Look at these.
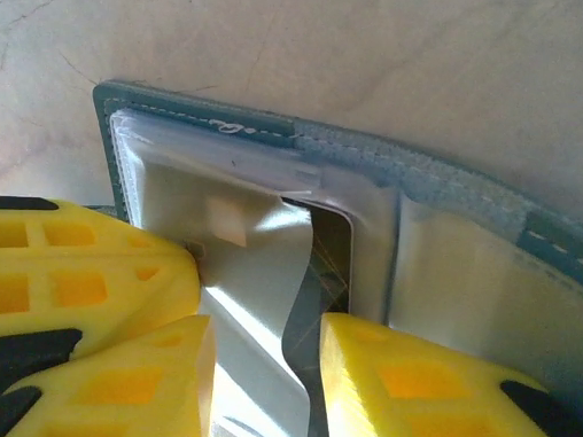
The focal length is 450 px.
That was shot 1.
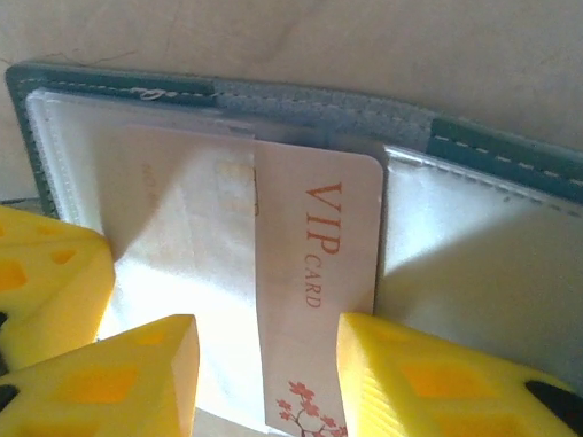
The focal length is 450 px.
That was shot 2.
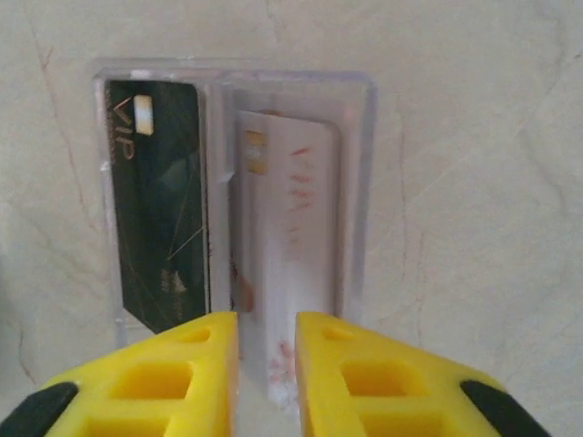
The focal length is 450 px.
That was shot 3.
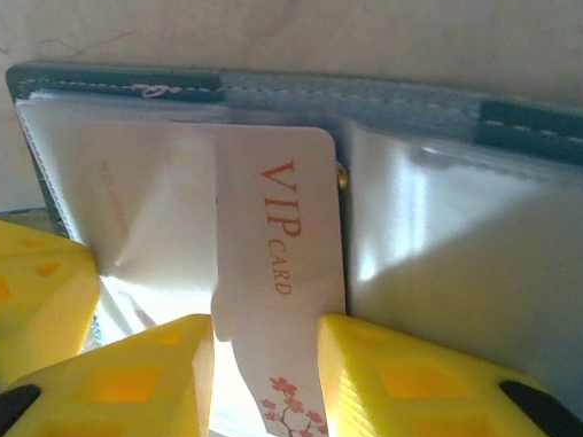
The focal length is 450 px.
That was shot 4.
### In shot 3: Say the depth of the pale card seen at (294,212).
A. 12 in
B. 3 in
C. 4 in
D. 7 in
C

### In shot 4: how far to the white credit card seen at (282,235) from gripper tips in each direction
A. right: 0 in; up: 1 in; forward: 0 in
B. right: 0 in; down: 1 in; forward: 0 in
A

